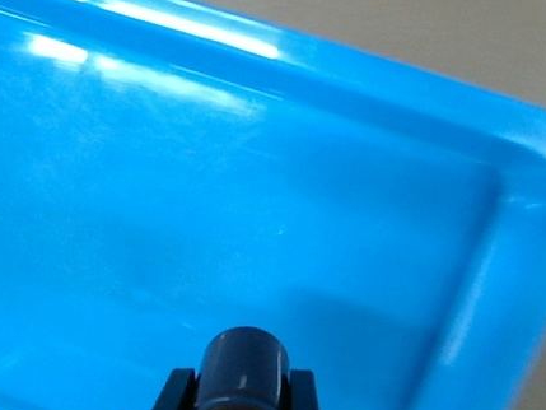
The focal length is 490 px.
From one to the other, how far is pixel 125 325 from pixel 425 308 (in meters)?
0.145

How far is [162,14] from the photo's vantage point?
18.3 cm

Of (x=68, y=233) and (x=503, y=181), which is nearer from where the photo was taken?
(x=503, y=181)

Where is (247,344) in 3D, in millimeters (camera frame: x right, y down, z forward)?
(-8, 44, 154)

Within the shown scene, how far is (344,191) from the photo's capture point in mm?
219

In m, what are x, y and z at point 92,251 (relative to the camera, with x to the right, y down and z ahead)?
(-0.087, 0.023, 0.236)

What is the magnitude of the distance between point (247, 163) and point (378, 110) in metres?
0.062

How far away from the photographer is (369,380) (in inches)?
9.22

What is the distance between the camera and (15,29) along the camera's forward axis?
0.221 m

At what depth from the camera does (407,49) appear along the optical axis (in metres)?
0.206

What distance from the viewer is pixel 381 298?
0.226 metres

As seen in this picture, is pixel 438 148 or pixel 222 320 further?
pixel 222 320

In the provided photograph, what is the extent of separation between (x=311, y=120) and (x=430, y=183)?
5.9 cm

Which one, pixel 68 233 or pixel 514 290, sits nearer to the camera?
pixel 514 290

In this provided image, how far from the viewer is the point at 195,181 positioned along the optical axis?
22.5 cm

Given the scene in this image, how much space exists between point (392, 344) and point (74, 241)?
16.0 centimetres

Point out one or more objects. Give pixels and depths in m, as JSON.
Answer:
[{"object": "blue tray", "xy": [116, 212], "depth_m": 0.232}, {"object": "capacitor", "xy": [238, 408], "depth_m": 0.124}]

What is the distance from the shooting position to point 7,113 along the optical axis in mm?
228
